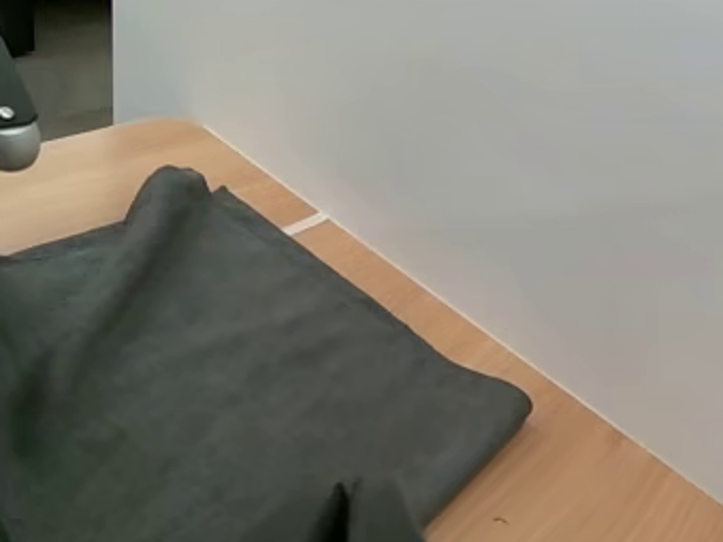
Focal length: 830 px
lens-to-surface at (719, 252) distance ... 20.8 inches
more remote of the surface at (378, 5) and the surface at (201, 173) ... the surface at (201, 173)
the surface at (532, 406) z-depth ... 24.3 inches
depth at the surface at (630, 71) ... 20.9 inches
